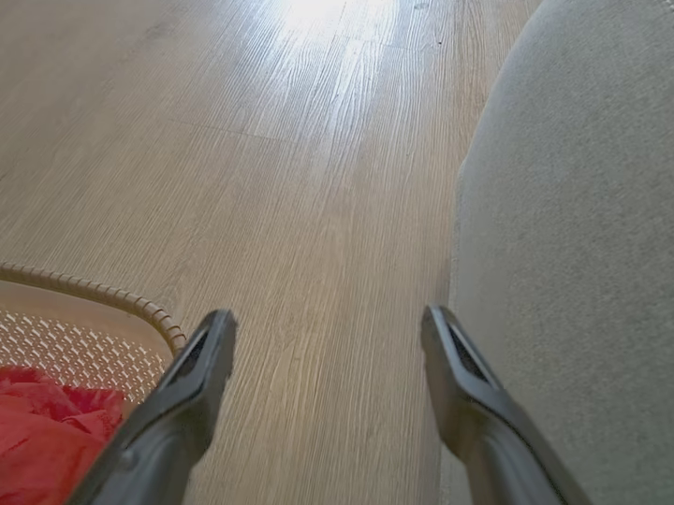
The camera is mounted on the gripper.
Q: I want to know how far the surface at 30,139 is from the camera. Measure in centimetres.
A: 58 cm
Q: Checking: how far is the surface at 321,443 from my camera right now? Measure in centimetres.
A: 40 cm
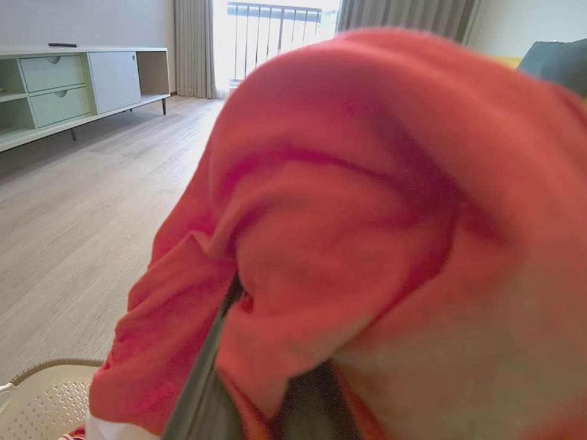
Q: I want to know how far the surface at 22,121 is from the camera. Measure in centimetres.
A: 117 cm
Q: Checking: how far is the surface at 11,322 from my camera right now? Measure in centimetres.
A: 61 cm
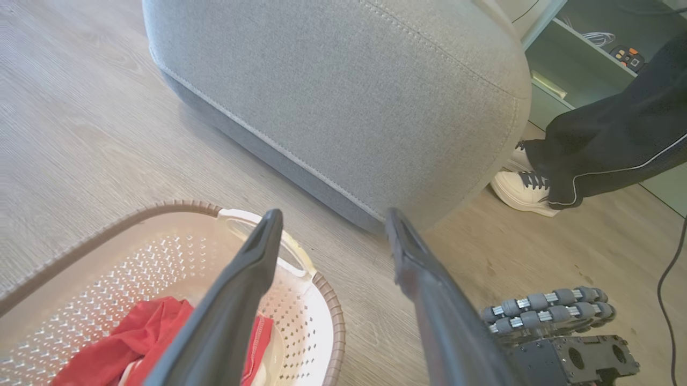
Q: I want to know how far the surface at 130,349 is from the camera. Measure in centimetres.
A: 25 cm
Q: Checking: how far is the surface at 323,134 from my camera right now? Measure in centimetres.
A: 35 cm
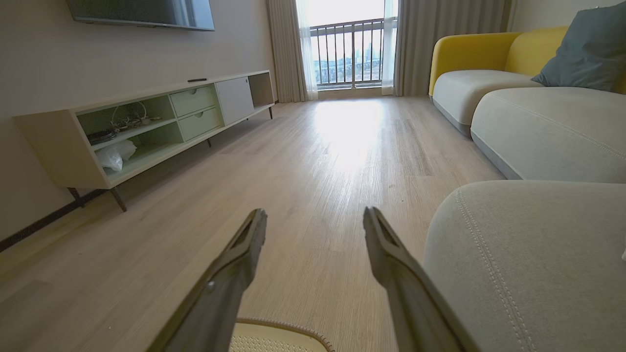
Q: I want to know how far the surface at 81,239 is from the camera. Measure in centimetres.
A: 101 cm
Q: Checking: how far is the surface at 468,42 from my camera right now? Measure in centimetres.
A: 214 cm
